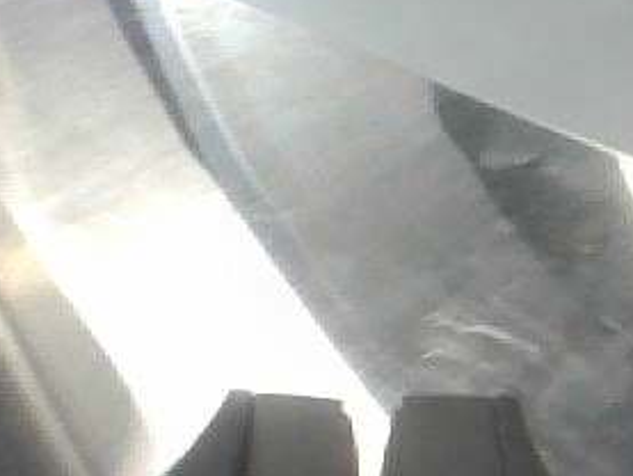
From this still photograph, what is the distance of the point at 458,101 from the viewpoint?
399mm

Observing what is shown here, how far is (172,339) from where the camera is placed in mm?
305

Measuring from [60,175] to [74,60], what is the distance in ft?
0.273

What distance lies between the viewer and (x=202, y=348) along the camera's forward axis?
0.302 meters

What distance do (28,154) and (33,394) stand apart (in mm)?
123

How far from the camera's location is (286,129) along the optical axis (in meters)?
0.391

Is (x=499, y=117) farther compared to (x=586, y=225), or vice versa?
(x=499, y=117)

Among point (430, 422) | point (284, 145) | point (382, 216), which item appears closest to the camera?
point (430, 422)

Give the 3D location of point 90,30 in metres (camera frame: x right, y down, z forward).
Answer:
(-0.093, -0.085, 0.466)

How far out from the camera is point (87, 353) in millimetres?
304

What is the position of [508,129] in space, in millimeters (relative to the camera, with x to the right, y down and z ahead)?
(65, -37, 380)

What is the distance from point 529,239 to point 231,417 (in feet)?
0.768

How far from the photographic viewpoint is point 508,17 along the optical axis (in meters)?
2.135

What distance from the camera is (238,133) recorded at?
39.2cm

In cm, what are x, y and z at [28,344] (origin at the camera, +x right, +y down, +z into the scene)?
(-7.8, 2.9, 31.1)

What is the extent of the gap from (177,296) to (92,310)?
2.4 centimetres

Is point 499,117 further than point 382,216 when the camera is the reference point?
Yes

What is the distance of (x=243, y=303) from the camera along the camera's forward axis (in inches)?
12.46

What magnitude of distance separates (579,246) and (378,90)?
0.371ft

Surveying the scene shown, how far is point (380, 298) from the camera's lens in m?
0.313

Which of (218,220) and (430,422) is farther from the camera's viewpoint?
(218,220)

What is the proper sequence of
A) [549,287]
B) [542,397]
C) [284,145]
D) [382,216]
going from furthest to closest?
1. [284,145]
2. [382,216]
3. [549,287]
4. [542,397]

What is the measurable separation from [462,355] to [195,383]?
0.226 ft
